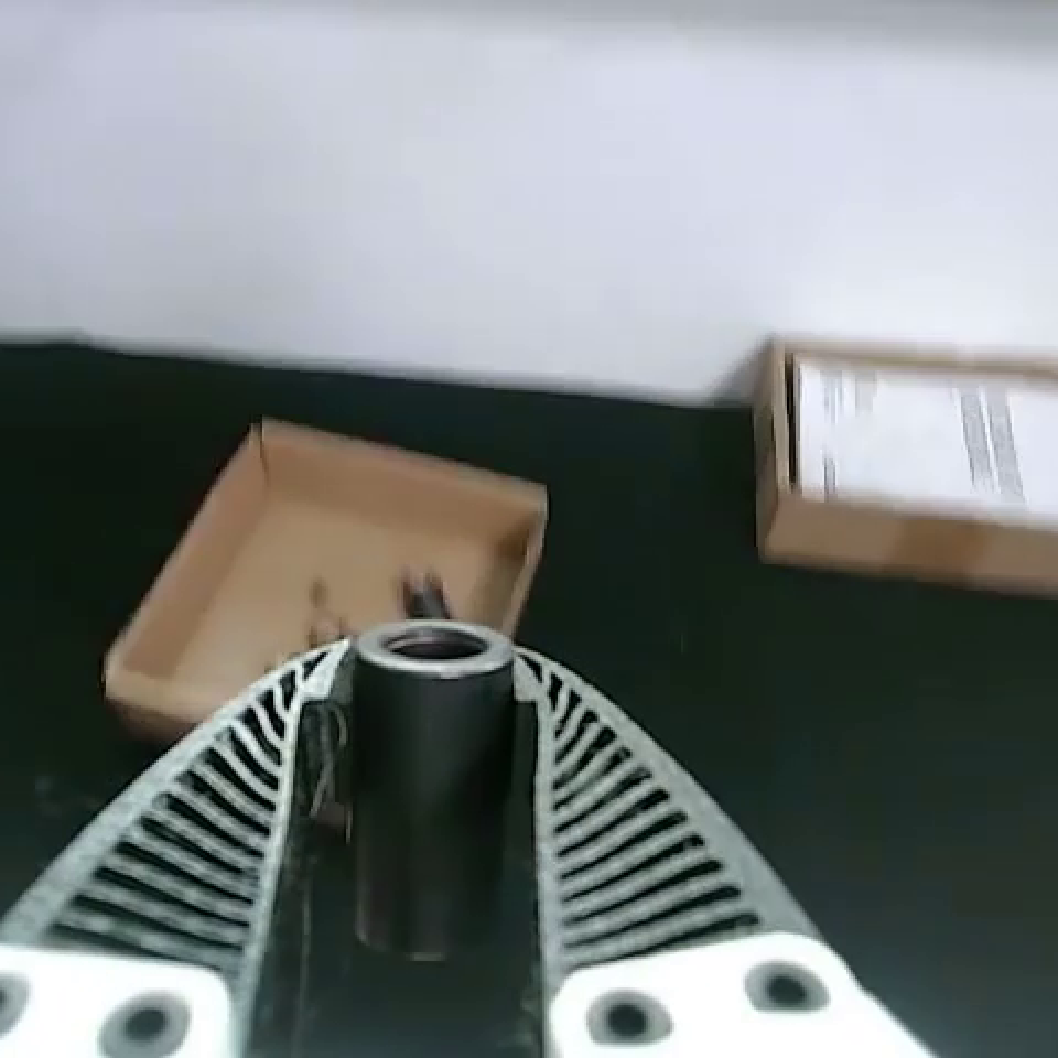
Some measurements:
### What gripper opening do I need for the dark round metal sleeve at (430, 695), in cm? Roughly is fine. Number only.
2

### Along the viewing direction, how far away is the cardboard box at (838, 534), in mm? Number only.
496

